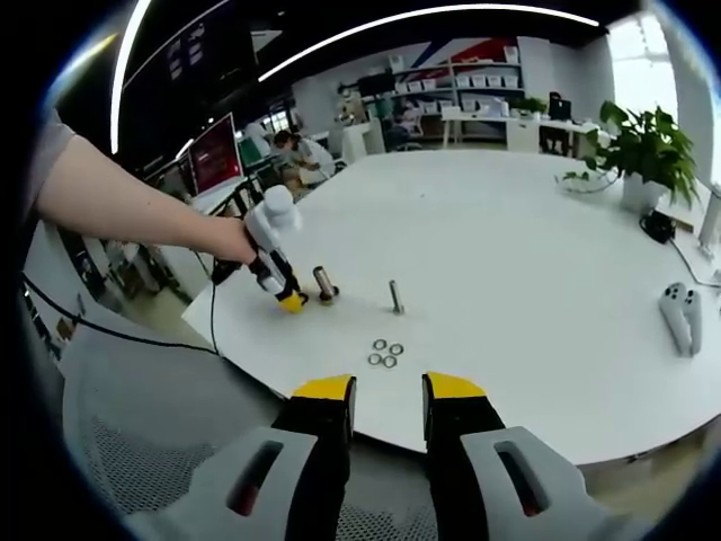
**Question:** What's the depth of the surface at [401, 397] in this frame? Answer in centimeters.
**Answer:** 24.7 centimeters

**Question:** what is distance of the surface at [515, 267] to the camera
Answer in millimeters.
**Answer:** 361 millimeters

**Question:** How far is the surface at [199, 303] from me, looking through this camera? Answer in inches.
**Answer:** 19.5 inches

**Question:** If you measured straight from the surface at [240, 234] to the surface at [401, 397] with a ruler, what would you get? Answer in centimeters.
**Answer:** 29.6 centimeters

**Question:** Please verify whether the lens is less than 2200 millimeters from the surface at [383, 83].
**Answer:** nope

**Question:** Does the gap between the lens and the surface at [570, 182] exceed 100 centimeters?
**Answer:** nope

